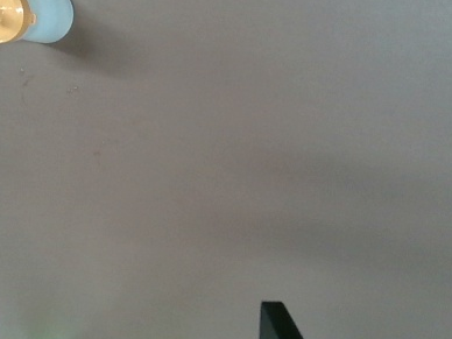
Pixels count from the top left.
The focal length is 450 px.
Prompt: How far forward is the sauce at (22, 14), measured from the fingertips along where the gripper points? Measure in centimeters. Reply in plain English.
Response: The gripper's remaining advance to be level with the sauce at (22, 14) is 25.0 cm.

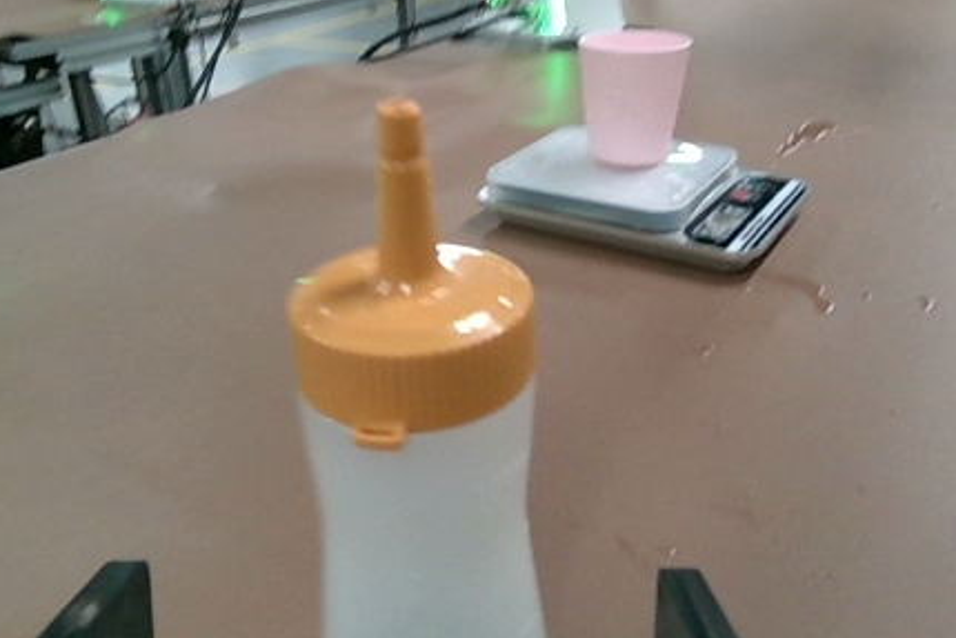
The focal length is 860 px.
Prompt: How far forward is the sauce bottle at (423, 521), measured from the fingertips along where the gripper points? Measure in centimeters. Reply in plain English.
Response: The gripper's remaining advance to be level with the sauce bottle at (423, 521) is 1.9 cm.

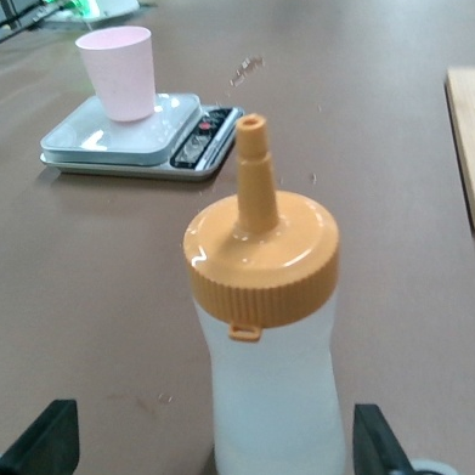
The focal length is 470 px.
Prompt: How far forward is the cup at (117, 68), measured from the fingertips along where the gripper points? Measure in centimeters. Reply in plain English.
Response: The gripper's remaining advance to be level with the cup at (117, 68) is 32.8 cm.

